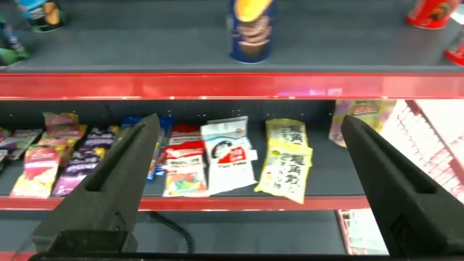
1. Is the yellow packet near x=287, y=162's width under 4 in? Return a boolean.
False
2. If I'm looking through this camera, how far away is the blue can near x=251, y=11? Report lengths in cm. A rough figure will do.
It's 31 cm away.
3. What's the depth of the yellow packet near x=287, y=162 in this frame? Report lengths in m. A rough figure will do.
Roughly 0.71 m.
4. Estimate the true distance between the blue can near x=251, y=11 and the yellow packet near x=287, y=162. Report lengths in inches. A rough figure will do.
The distance is about 19 in.
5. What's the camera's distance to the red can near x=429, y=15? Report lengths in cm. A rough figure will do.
About 44 cm.
